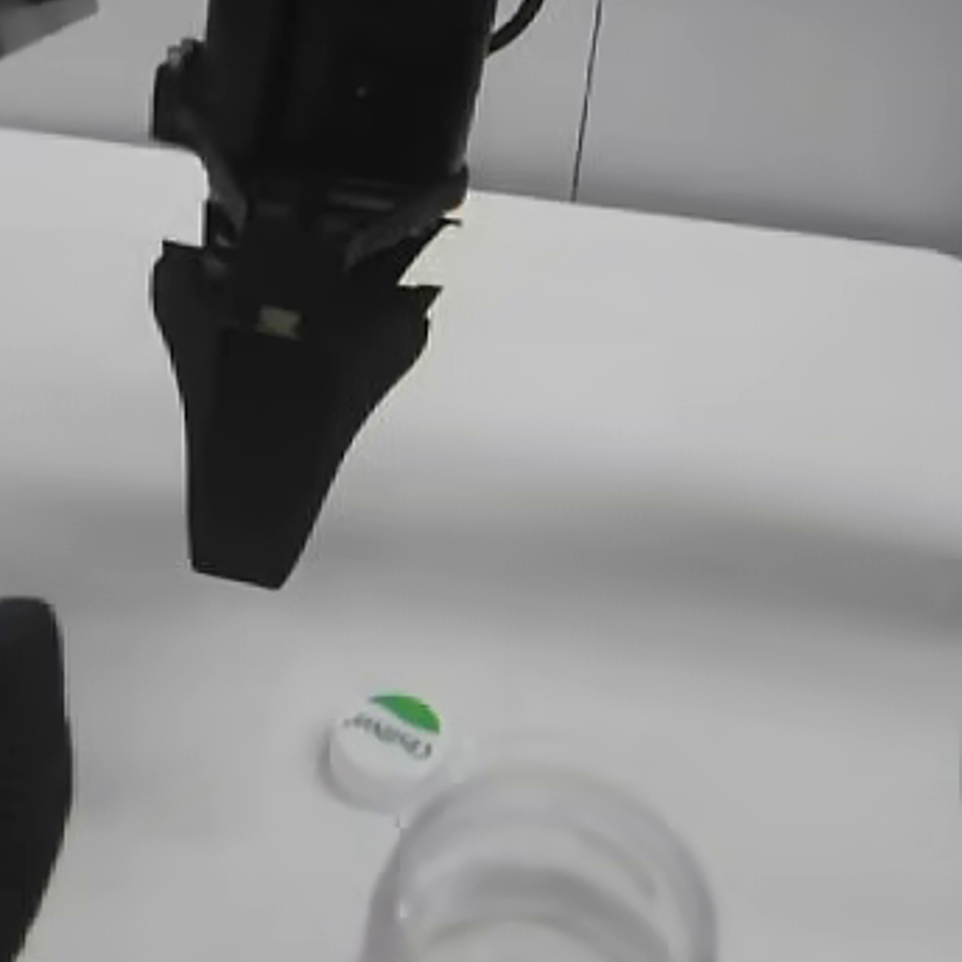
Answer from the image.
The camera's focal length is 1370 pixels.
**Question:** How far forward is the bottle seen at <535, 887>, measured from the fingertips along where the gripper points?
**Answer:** ~0.157 metres

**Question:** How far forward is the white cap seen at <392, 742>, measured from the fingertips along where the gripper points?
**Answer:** ~0.199 metres

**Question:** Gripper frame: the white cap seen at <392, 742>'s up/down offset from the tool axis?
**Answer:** down 0.167 metres

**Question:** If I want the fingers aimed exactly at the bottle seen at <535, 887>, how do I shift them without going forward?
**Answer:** right 0.007 metres and down 0.175 metres

